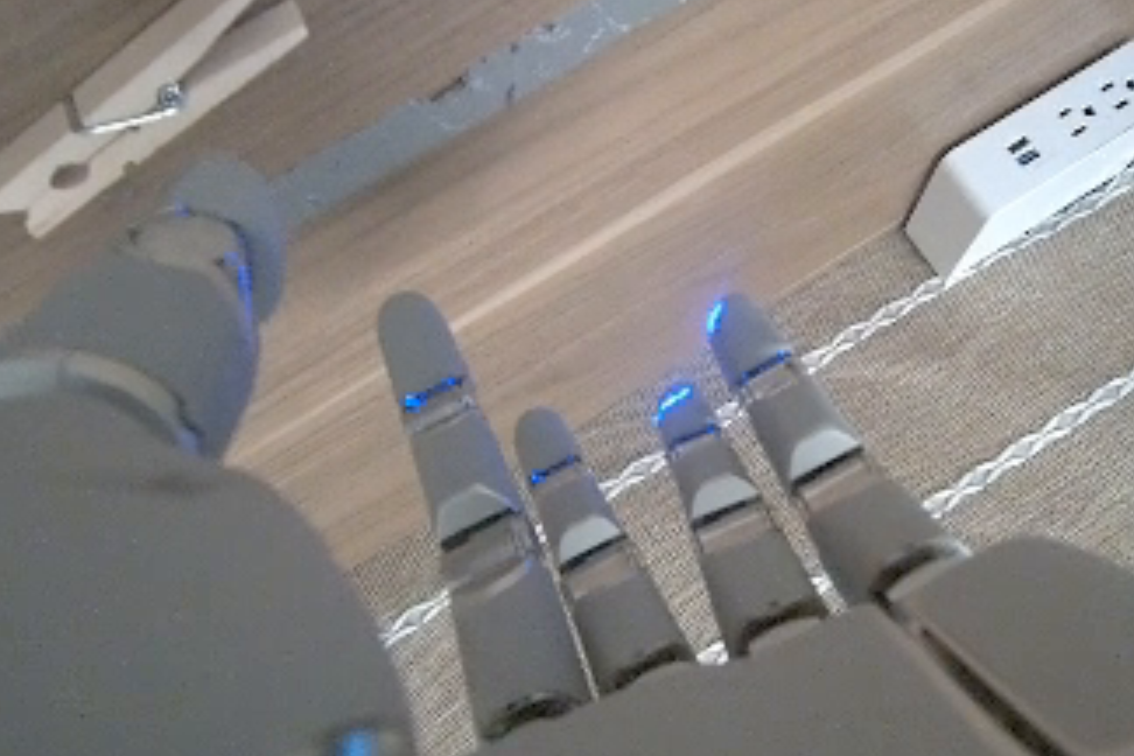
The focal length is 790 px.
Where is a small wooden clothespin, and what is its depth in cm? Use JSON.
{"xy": [204, 50], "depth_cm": 16.3}
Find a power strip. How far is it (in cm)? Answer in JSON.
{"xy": [1072, 138], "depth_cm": 45.7}
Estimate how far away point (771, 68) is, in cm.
30.0
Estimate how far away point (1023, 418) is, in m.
0.475
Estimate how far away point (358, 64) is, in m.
0.196
